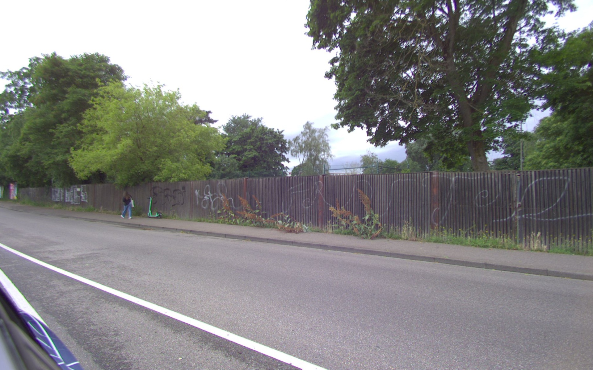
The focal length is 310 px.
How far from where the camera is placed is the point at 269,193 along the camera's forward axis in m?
13.1

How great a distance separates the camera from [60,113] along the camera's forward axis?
22.1 metres

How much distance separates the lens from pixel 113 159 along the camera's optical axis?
50.6 ft

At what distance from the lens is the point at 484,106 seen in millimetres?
14999

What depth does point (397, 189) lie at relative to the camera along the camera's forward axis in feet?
32.7

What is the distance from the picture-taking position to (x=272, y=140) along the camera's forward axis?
69874 mm

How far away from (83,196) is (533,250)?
28.2 metres

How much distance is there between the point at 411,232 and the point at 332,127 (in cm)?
888

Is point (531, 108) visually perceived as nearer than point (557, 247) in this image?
No

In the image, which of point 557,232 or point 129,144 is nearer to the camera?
point 557,232

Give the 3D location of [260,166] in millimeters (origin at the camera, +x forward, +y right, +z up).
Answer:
(65953, -6623, 3543)

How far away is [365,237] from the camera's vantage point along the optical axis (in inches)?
375

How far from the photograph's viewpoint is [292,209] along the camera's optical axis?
1238 centimetres

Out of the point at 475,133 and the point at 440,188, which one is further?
the point at 475,133

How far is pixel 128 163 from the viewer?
1717 cm

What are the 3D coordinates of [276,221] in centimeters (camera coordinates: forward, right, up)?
(1275, -64, -152)

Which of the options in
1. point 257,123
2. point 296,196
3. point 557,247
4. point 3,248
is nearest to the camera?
point 557,247

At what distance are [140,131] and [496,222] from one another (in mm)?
18490

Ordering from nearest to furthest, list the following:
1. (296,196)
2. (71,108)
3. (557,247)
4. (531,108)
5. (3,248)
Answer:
(557,247) < (3,248) < (296,196) < (531,108) < (71,108)

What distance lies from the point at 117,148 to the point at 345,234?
44.1 feet

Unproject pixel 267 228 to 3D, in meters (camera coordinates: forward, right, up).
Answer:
(12.51, -1.01, -1.75)

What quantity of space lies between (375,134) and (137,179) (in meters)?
15.3

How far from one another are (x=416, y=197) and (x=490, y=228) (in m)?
2.10
